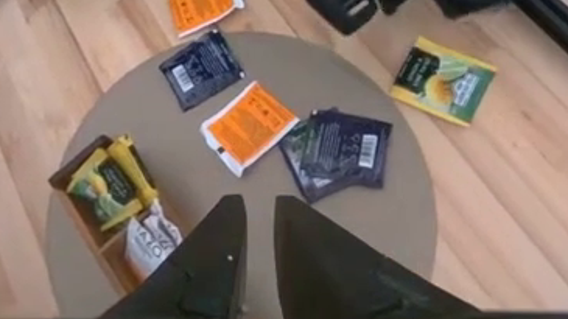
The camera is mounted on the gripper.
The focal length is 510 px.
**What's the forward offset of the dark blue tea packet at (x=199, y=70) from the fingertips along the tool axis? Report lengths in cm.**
Counting only the direction the gripper points, the dark blue tea packet at (x=199, y=70) is ahead of the jaw tips by 42.5 cm.

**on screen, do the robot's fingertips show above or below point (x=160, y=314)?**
In the picture, the robot's fingertips are above point (x=160, y=314).

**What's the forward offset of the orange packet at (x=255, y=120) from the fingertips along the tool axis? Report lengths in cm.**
Counting only the direction the gripper points, the orange packet at (x=255, y=120) is ahead of the jaw tips by 37.4 cm.

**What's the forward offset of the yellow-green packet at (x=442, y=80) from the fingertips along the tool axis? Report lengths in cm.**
Counting only the direction the gripper points, the yellow-green packet at (x=442, y=80) is ahead of the jaw tips by 35.5 cm.

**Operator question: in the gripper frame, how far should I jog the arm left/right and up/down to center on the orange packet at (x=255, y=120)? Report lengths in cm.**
The sideways and vertical offset from the gripper's axis to the orange packet at (x=255, y=120) is 2.9 cm right and 11.0 cm down.

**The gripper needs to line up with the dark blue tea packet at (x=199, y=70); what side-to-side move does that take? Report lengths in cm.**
The lateral move that lines the hand up with the dark blue tea packet at (x=199, y=70) is 2.7 cm left.

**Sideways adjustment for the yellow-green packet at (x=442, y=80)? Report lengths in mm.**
Lining my fingers up with the yellow-green packet at (x=442, y=80) takes a sideways move of 199 mm right.

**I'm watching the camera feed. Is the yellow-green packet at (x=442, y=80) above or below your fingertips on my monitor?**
In the 2D image, the yellow-green packet at (x=442, y=80) is above the fingertips.

